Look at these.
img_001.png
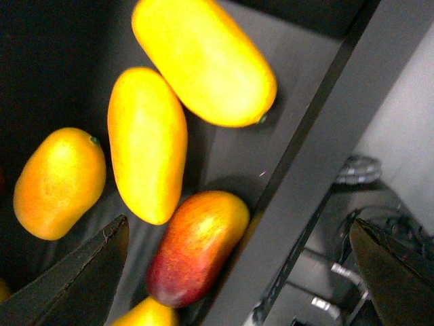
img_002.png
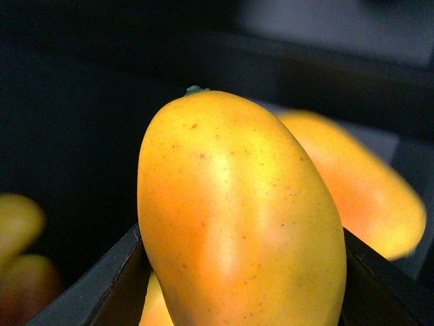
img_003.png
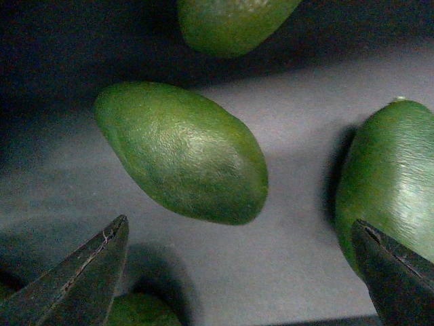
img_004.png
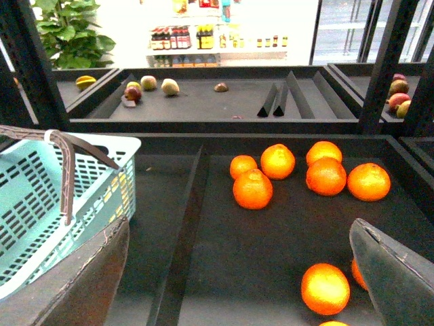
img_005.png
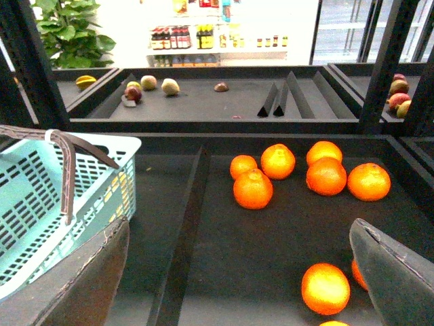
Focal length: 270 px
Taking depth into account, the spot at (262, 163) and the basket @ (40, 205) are fifty-nine centimetres apart.
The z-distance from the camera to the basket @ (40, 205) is sixty-six centimetres.
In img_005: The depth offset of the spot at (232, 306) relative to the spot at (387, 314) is forty-one centimetres.
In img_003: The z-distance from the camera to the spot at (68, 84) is seventeen centimetres.
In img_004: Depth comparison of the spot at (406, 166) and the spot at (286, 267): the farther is the spot at (406, 166).
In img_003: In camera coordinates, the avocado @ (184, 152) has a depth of eleven centimetres.
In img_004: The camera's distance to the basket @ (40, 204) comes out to sixty-six centimetres.
